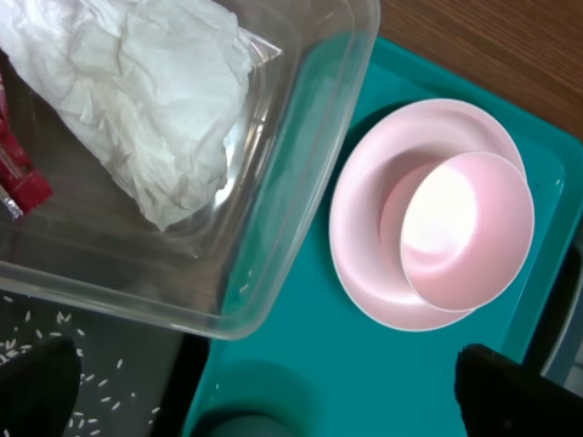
estimated depth of point (518,68) ... 353 mm.
sensor-to-point (373,407) distance ... 356 mm.
point (0,30) camera range ... 187 mm.
point (337,114) depth (from camera) ... 190 mm.
further back: point (318,102) or point (505,26) ... Point (505,26).
point (429,74) depth estimate ... 310 mm.
